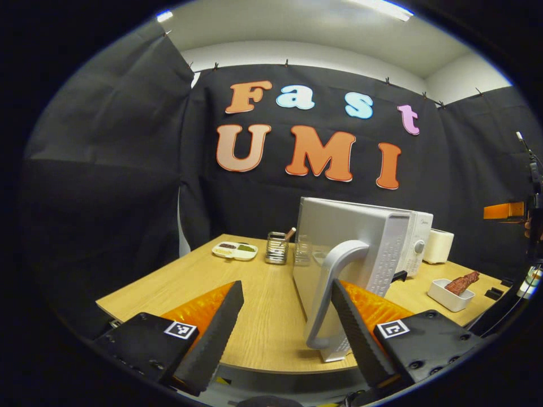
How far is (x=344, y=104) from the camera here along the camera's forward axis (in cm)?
88.8

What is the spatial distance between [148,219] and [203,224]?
0.397m

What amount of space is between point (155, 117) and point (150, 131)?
101 millimetres

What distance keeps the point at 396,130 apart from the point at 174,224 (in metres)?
1.517

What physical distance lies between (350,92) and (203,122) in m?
0.978

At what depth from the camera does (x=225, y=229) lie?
3.402 feet

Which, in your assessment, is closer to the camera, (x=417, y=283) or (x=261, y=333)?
(x=261, y=333)

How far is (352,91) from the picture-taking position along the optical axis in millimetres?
878

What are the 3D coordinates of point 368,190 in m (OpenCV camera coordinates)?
(0.530, -0.086, 0.889)

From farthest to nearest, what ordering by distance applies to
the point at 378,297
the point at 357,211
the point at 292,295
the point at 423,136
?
the point at 423,136, the point at 292,295, the point at 357,211, the point at 378,297

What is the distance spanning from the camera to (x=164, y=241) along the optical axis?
888 millimetres

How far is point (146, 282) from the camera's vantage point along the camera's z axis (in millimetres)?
299

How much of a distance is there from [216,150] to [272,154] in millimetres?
325

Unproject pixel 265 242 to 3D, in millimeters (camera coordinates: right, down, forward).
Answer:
(-30, 212, 853)

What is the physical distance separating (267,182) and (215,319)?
89.2cm

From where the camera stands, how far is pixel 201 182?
105.3cm

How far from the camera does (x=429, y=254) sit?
0.540m

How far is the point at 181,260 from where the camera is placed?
1.549ft

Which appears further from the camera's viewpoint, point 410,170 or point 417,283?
point 410,170

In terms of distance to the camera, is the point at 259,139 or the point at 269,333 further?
the point at 259,139

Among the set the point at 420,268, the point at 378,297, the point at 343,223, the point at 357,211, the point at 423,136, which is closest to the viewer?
the point at 378,297

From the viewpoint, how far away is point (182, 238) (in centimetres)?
105.6

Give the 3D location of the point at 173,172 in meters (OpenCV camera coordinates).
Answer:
(-0.570, -0.204, 0.934)
